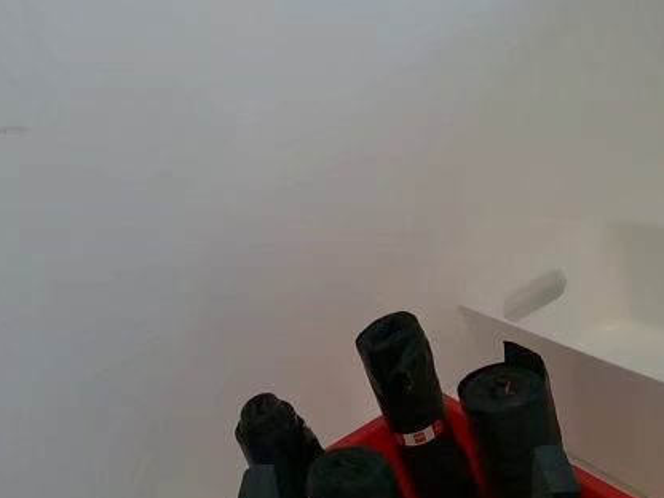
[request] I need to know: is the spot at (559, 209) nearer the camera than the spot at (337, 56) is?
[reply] Nope.
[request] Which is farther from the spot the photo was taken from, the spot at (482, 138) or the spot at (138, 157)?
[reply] The spot at (482, 138).
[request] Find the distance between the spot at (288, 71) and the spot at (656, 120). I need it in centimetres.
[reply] About 44.1 cm.
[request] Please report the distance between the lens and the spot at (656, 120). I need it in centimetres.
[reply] About 69.0 cm.
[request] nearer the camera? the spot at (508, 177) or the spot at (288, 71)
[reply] The spot at (288, 71).
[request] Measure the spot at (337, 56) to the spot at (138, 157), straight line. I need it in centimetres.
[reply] About 18.0 cm.
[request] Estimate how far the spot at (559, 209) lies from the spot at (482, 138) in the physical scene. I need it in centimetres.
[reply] About 12.8 cm.
